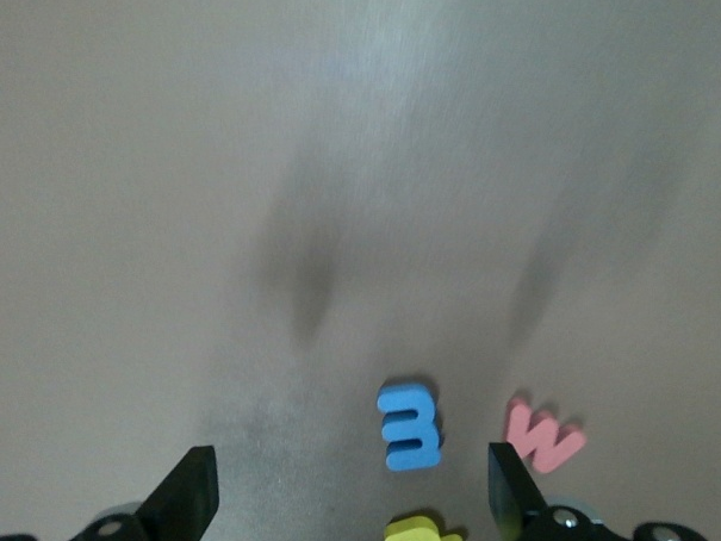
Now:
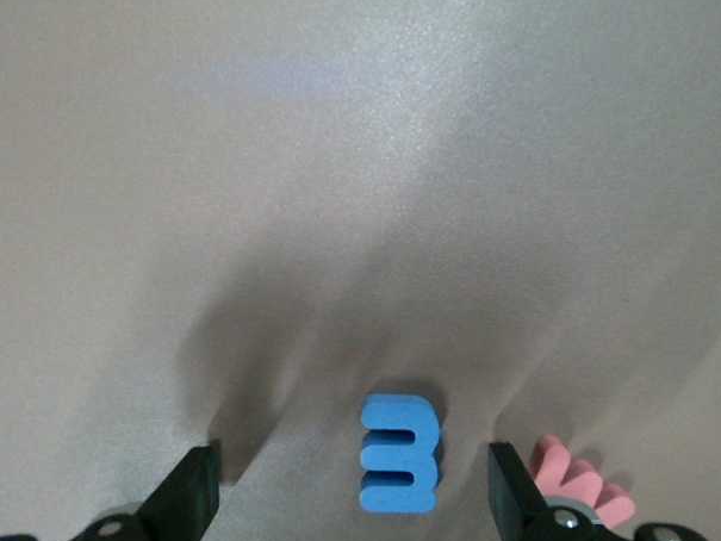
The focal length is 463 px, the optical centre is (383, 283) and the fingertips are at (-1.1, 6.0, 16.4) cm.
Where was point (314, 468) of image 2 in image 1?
[350, 446]
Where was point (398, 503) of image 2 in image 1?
[414, 461]
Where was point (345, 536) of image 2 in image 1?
[382, 491]
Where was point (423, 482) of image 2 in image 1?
[429, 444]
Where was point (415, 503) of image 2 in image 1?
[426, 460]
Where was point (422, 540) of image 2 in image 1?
[437, 486]
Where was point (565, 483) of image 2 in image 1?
[530, 430]
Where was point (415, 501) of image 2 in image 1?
[426, 458]
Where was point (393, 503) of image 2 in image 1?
[411, 462]
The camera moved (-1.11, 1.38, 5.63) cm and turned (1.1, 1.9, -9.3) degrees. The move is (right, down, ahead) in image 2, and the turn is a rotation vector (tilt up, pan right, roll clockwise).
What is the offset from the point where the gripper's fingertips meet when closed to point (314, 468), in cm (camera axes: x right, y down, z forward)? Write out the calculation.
Same point in image 1: (350, 446)
Lens distortion: small
Corrected for the turn = (350, 446) rotated by (-1.1, -1.9, 9.3) degrees = (307, 448)
Parallax in y = 448 - 468 = -20 px
Pixels from centre = 448 - 283 = 165 px
Depth = (focal length * move down - pixels from centre * move ahead) / parallax = (463 * 1.38 - 165 * 5.63) / (-20) = (638.94 - 928.95) / (-20) = -290.01 / (-20) = 14.5 cm
Right of the camera = (x - centre x) * depth / focal length = (314 - 383) * 14.5 / 463 = -2.2 cm
Down from the camera = (y - centre y) * depth / focal length = (468 - 283) * 14.5 / 463 = 5.8 cm
From the fingertips = (right, down, depth) - fingertips = (-2.2, 5.8, 14.5) - (-1.1, 6.0, 16.4) = (-1.1, -0.2, -1.9) cm
Would closing now pinch that exact spot? yes
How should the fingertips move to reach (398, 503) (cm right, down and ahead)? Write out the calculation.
Same point in image 1: (414, 461)
Lens distortion: small
Corrected for the turn = (414, 461) rotated by (-1.1, -1.9, 9.3) degrees = (369, 473)
Parallax in y = 473 - 503 = -30 px
Pixels from centre = 473 - 283 = 190 px
Depth = (focal length * move down - pixels from centre * move ahead) / parallax = (463 * 1.38 - 190 * 5.63) / (-30) = (638.94 - 1069.7) / (-30) = -430.76 / (-30) = 14.4 cm
Right of the camera = (x - centre x) * depth / focal length = (398 - 383) * 14.4 / 463 = 0.5 cm
Down from the camera = (y - centre y) * depth / focal length = (503 - 283) * 14.4 / 463 = 6.8 cm
From the fingertips = (right, down, depth) - fingertips = (0.5, 6.8, 14.4) - (-1.1, 6.0, 16.4) = (1.6, 0.8, -2.0) cm
Would closing now pinch that exact spot? yes
